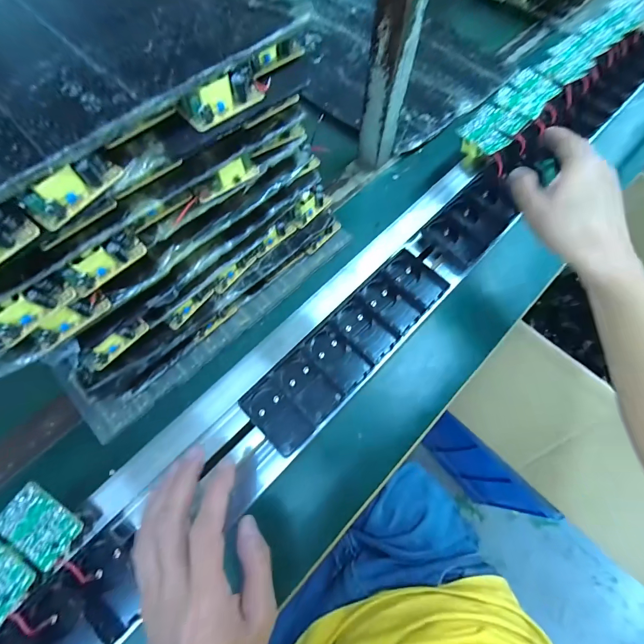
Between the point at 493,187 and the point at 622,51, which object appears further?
the point at 622,51

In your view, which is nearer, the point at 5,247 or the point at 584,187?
the point at 5,247

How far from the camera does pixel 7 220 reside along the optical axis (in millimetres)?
213

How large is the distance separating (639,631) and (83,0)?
1.612 metres

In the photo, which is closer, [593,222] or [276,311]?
[593,222]

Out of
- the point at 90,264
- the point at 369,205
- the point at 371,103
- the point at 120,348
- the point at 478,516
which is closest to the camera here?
the point at 90,264

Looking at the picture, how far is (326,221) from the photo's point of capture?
44.0 cm

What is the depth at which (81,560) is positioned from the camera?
0.918 feet

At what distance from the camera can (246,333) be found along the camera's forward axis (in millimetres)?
426

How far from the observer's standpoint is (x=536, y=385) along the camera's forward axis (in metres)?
0.471

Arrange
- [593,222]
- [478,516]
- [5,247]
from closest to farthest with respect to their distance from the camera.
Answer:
[5,247]
[593,222]
[478,516]

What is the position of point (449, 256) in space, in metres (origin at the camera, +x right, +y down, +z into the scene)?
(0.153, -0.079, 0.397)

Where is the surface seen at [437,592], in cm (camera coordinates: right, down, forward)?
(13.9, 32.6, 40.1)

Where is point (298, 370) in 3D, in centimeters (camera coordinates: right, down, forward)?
(-2.5, 5.1, 35.2)

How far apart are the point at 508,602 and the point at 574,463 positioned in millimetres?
203

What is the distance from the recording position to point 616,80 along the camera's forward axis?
19.72 inches

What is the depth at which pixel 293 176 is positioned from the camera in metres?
0.362

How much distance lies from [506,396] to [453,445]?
0.573 metres

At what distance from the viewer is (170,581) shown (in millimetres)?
217

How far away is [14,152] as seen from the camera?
205 millimetres

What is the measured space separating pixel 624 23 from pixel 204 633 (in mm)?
919

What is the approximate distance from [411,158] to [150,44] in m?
0.409

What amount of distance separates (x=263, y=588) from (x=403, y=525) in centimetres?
26.7
